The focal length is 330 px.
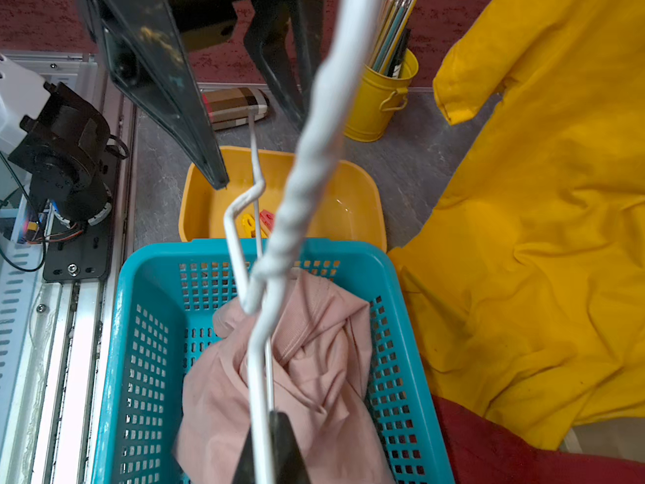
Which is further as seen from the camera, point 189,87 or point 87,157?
point 87,157

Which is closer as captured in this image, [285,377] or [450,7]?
[285,377]

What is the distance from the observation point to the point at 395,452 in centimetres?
31.6

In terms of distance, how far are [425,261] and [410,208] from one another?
98mm

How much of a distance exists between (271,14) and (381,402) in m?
0.311

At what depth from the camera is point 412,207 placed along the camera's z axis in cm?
54.6

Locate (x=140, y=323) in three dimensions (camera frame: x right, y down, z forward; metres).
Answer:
(-0.165, 0.069, 0.275)

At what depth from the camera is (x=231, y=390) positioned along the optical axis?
25.3 cm

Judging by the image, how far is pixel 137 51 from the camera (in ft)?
0.371

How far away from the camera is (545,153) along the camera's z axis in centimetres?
41.1

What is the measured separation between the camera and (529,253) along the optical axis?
1.502ft

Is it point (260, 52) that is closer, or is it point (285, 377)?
point (260, 52)

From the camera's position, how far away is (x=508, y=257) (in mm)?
463

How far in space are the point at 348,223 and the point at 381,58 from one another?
233mm

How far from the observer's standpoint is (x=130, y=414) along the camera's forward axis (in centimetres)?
24.1

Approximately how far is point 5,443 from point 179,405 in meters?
0.162

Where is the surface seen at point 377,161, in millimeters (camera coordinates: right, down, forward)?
(84, -124, 575)

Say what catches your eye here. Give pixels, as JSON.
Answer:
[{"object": "bare white wire hanger", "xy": [309, 177]}]
